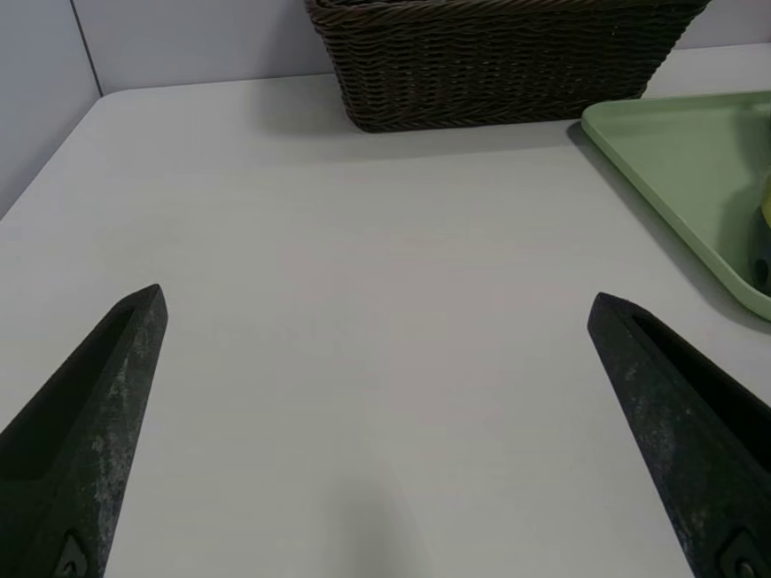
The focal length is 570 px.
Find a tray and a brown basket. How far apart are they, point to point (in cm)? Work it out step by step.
Tray: pixel (689, 147), depth ≈ 40.0 cm
Brown basket: pixel (445, 63), depth ≈ 41.1 cm
Gap in the image plane ≈ 18.2 cm
Depth gap = 41.1 - 40.0 = 1.1 cm
Straight-line distance = √(gap in the image plane² + depth gap²) = √(18.2² + 1.1²) = 18.2 cm
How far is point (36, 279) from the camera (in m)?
0.337
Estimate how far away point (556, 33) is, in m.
0.394
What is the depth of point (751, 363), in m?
0.248
